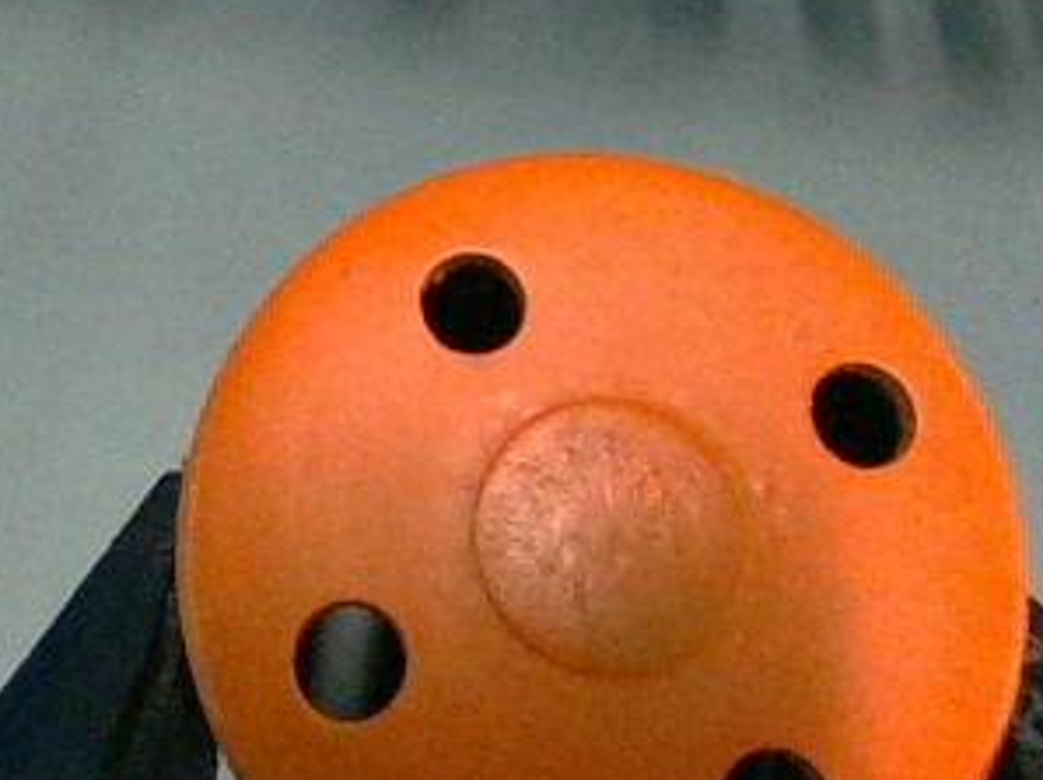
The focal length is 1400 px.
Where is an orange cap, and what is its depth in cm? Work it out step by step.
Pixel: (600, 578)
Endpoints: (180, 580), (1023, 580)
Size in the image = 1023 − 180 = 843 px
Actual size ≈ 4.4 cm
Distance = focal length × actual size ÷ size in the image = 1400 × 4.4 ÷ 843 = 7.3 cm
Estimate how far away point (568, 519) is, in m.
0.071
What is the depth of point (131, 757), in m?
0.069
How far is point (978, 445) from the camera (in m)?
0.075
